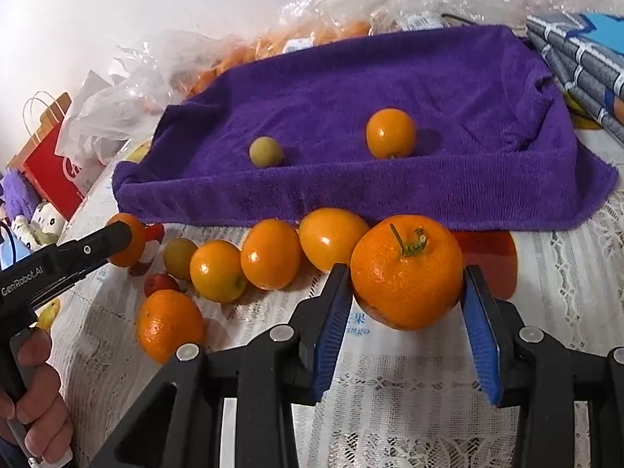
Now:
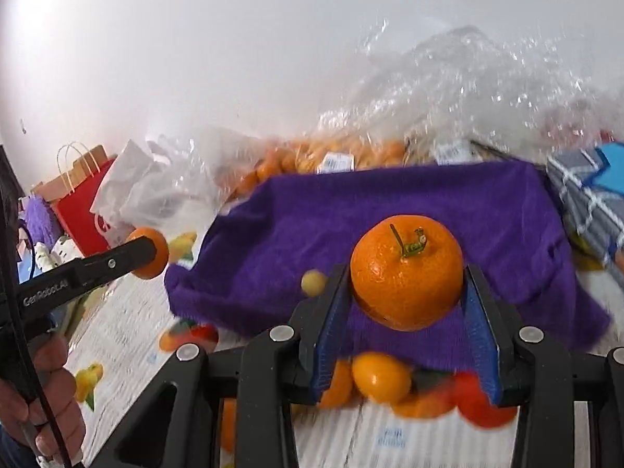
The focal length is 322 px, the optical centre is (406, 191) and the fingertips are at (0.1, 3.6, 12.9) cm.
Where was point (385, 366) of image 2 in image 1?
[338, 223]
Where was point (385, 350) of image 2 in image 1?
[340, 205]
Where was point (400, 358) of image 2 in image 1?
[359, 213]
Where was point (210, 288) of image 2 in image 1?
[157, 181]
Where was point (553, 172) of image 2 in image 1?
[533, 29]
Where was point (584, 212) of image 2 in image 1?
[572, 65]
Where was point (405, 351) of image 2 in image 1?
[366, 206]
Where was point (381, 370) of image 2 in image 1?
[334, 229]
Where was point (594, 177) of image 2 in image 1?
[580, 32]
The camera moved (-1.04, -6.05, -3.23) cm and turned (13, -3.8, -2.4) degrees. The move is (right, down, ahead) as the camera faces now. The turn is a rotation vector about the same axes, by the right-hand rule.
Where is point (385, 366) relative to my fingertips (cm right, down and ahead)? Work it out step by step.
In image 1: (338, 223)
Lens distortion: too large to triangulate
Depth by eye ~ 17.3 cm
Right of the camera ~ -1.3 cm
Down from the camera ~ 10.5 cm
From the fingertips = (right, down, depth) - fingertips = (-1.3, 10.5, 17.3) - (0.1, 3.6, 12.9) = (-1.4, 6.9, 4.4) cm
Between the fingers? no
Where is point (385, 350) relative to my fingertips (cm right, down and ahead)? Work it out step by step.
In image 1: (340, 205)
Lens distortion: too large to triangulate
Depth by eye ~ 19.2 cm
Right of the camera ~ -1.4 cm
Down from the camera ~ 10.4 cm
From the fingertips = (right, down, depth) - fingertips = (-1.4, 10.4, 19.2) - (0.1, 3.6, 12.9) = (-1.5, 6.8, 6.3) cm
Between the fingers? no
